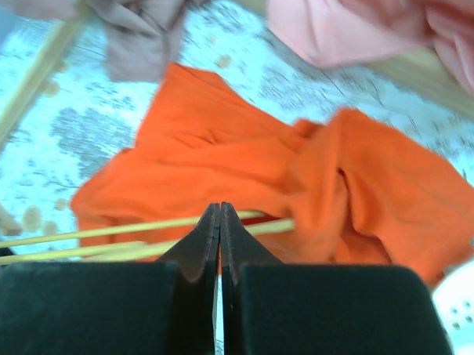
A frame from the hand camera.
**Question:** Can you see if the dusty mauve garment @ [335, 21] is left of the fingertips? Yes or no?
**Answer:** no

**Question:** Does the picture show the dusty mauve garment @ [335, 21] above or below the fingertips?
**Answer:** above

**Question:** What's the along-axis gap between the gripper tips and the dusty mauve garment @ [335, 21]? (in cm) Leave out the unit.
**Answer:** 22.5

